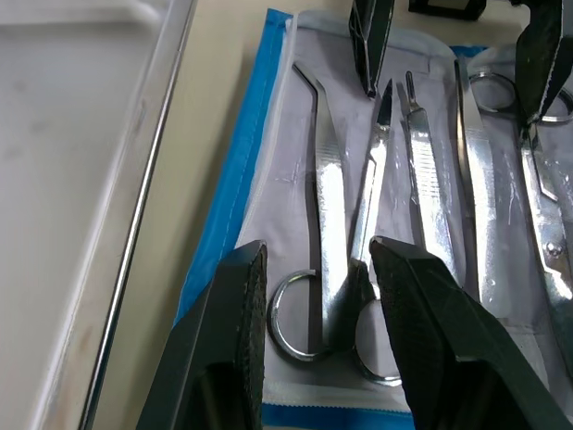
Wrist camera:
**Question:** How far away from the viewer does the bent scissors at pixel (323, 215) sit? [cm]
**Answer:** 11.7 centimeters

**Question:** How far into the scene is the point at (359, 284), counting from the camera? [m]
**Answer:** 0.103 meters

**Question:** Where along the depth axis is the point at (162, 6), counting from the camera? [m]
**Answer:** 0.199 meters

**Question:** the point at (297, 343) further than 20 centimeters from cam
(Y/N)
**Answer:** N

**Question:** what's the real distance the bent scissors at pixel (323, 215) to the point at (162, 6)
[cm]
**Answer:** 16.3 centimeters

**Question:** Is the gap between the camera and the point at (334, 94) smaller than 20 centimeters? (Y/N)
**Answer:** Y

